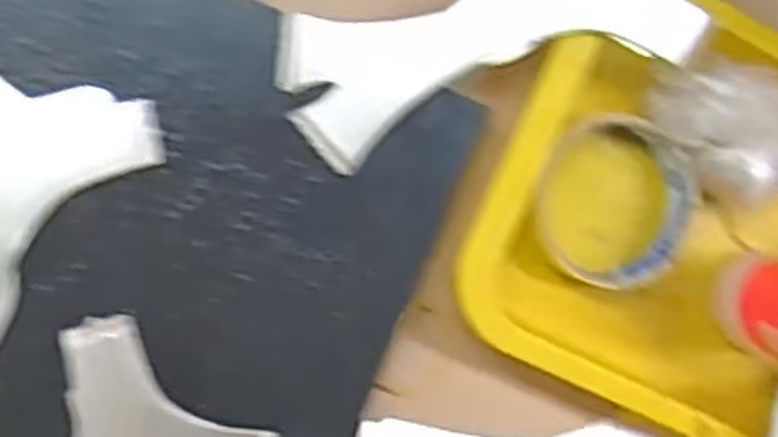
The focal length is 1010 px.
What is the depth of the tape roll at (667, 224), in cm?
49.8
